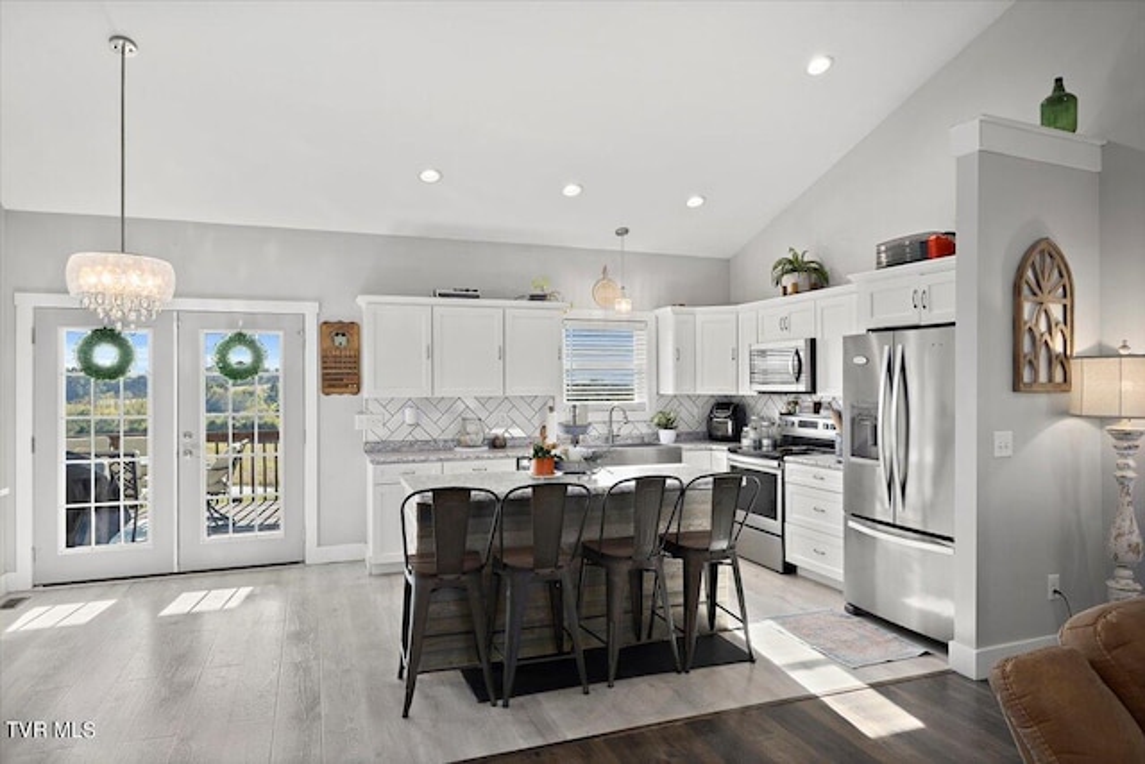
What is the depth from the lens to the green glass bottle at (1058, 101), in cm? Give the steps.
Opposite edges: (1058, 76), (1058, 130)
Real size across the line of sight ≈ 28.2 cm
Apparent size = 130 − 76 = 54 px
Focal length ≈ 730 px
Depth = focal length × real size ÷ apparent size = 730 × 28.2 ÷ 54 = 381.2 cm
